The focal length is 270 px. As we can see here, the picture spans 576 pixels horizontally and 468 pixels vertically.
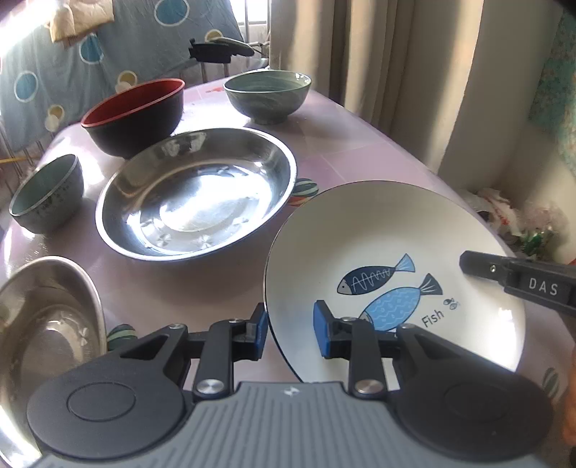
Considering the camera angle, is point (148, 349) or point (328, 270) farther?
point (328, 270)

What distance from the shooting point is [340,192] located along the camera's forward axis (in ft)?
0.661

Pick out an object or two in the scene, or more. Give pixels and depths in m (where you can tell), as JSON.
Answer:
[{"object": "white fish plate", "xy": [378, 230], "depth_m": 0.213}, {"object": "grey-green bowl", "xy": [266, 95], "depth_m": 0.295}, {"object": "wide steel plate", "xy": [196, 191], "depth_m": 0.264}, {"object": "smaller green bowl", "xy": [47, 194]}, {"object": "table", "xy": [360, 151], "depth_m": 0.311}]

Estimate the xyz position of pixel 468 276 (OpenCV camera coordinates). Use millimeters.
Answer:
(147, 25, 183)

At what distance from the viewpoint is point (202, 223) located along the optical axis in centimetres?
23.8

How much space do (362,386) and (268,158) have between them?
0.247 metres

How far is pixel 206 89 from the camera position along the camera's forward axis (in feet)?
1.595

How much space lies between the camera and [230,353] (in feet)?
0.259

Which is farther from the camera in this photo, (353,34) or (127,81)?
(127,81)

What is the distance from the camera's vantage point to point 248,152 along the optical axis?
28.2 cm

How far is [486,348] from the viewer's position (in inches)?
5.60

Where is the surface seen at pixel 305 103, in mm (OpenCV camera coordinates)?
(28, -241, 410)

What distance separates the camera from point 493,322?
15.1 centimetres

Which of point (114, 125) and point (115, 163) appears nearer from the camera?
point (114, 125)

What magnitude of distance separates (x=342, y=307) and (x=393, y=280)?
50mm

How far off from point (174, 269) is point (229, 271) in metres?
0.048

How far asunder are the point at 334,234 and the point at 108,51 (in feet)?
6.081

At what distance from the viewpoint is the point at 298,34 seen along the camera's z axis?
0.610 m
